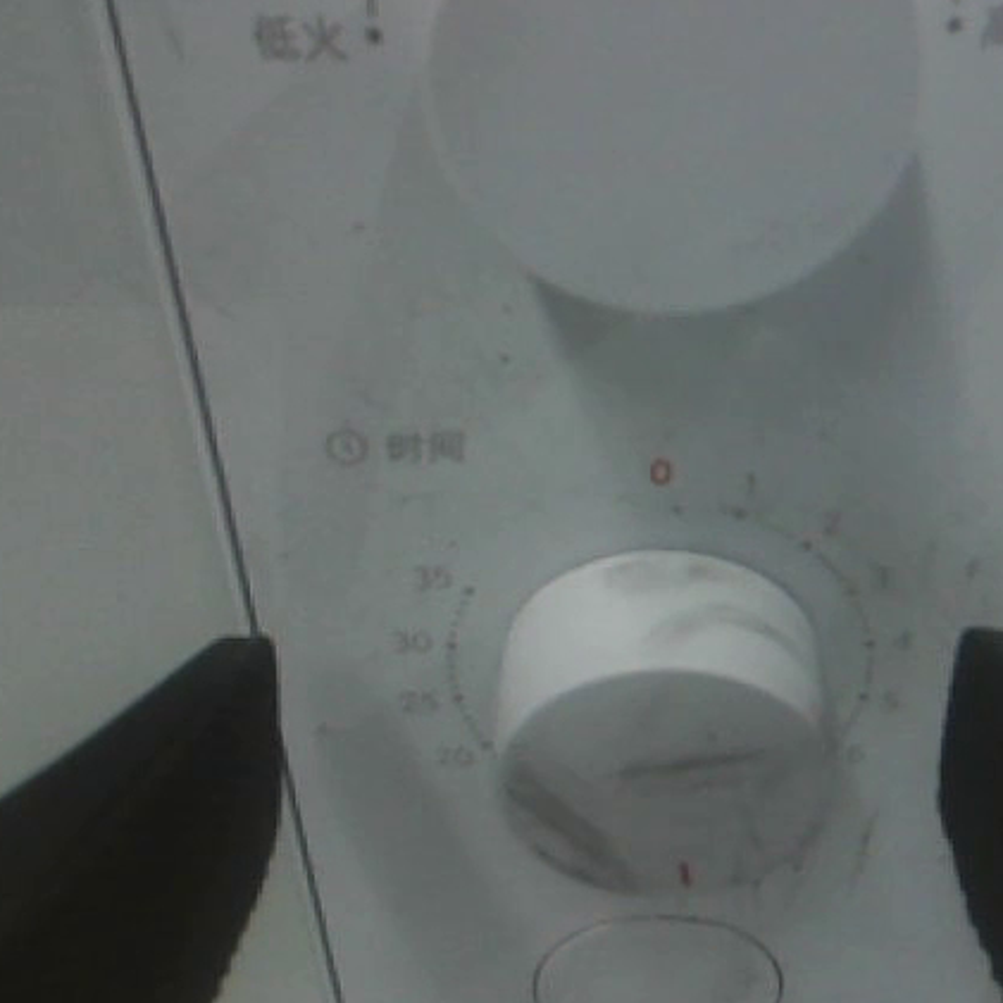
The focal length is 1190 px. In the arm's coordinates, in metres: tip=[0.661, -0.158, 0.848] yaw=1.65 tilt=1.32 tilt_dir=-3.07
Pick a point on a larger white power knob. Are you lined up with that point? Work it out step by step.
Larger white power knob: pixel (673, 84)
Where the gripper would land if it went straight down: (613, 718)
Offset right in the picture ≈ 0.001 m
Offset up in the picture ≈ 0.004 m
Picture right, in the arm's axes = (cos(yaw), sin(yaw)) = (cos(1.65), sin(1.65)) = (-0.079, 0.997)
Picture up, in the arm's axes = (-sin(yaw), cos(yaw)) = (-0.997, -0.079)
Move = offset right × picture right + offset up × picture up = 0.001 × (-0.079, 0.997) + 0.004 × (-0.997, -0.079) = (-0.004, 0.001) m
New position = tip + move = (0.661, -0.158) + (-0.004, 0.001) = (0.657, -0.157) m
Distance to move = √((-0.004)² + 0.001²) = 0.004 m
Lined up (within 0.02 m)? 0.004 < 0.02, so yes
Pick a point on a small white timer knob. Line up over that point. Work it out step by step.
Small white timer knob: pixel (661, 706)
Where the gripper would land if it went straight down: (613, 718)
Offset right in the picture ≈ 0.004 m
Offset up in the picture ≈ 0.000 m
Picture right, in the arm's axes = (cos(yaw), sin(yaw)) = (cos(1.65), sin(1.65)) = (-0.079, 0.997)
Picture up, in the arm's axes = (-sin(yaw), cos(yaw)) = (-0.997, -0.079)
Move = offset right × picture right + offset up × picture up = 0.004 × (-0.079, 0.997) + 0.000 × (-0.997, -0.079) = (0.000, 0.004) m
New position = tip + move = (0.661, -0.158) + (0.000, 0.004) = (0.661, -0.154) m
Distance to move = √(0.000² + 0.004²) = 0.004 m
Lined up before the move (within 0.02 m)? 0.004 < 0.02, so yes
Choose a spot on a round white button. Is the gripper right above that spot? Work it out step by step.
Round white button: pixel (658, 982)
Where the gripper would land if it went straight down: (613, 718)
Offset right in the picture ≈ 0.009 m
Offset up in the picture ≈ 0.012 m, ignoring height (the point only appears below the landing spot because of the viewpoint)
Picture right, in the arm's axes = (cos(yaw), sin(yaw)) = (cos(1.65), sin(1.65)) = (-0.079, 0.997)
Picture up, in the arm's axes = (-sin(yaw), cos(yaw)) = (-0.997, -0.079)
Move = offset right × picture right + offset up × picture up = 0.009 × (-0.079, 0.997) + 0.012 × (-0.997, -0.079) = (-0.013, 0.008) m
New position = tip + move = (0.661, -0.158) + (-0.013, 0.008) = (0.648, -0.150) m
Distance to move = √((-0.013)² + 0.008²) = 0.015 m
Lined up (within 0.02 m)? 0.015 < 0.02, so yes
